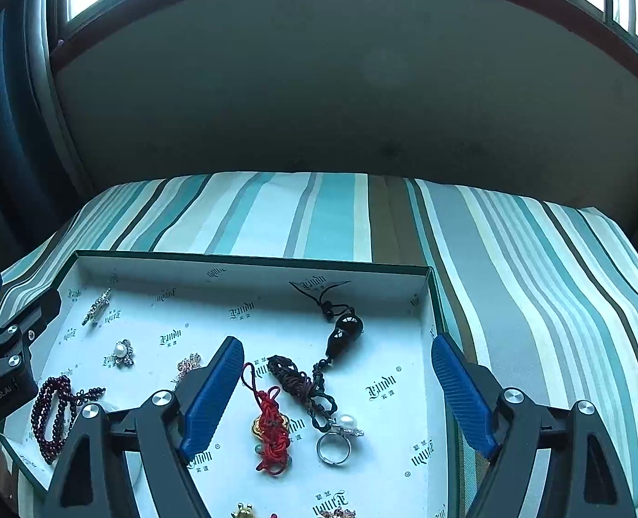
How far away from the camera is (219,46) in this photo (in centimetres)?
41.5

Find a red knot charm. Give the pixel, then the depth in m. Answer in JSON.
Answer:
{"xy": [270, 436], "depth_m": 0.124}

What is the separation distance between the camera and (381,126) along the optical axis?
1.699ft

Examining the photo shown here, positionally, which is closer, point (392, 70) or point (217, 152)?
point (392, 70)

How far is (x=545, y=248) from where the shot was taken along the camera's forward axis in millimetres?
249

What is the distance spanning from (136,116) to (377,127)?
0.577m

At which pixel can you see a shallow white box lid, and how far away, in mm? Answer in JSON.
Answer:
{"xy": [252, 269], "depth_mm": 190}

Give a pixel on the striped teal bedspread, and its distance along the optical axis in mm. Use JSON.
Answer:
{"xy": [542, 280], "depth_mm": 215}

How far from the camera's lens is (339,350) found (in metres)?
0.168

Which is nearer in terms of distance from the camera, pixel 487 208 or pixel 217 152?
pixel 487 208

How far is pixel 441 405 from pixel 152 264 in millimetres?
227

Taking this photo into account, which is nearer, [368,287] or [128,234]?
[368,287]

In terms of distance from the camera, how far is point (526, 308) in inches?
7.34

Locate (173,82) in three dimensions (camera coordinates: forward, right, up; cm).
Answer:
(46.6, -32.7, 38.6)

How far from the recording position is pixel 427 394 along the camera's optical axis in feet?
0.468

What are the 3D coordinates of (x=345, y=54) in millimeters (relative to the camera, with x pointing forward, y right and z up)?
(419, 42, 381)

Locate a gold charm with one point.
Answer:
[245, 517]

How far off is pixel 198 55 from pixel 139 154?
0.315 metres

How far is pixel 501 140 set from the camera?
0.484m

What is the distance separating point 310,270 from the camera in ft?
0.602

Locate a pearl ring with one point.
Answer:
(335, 448)
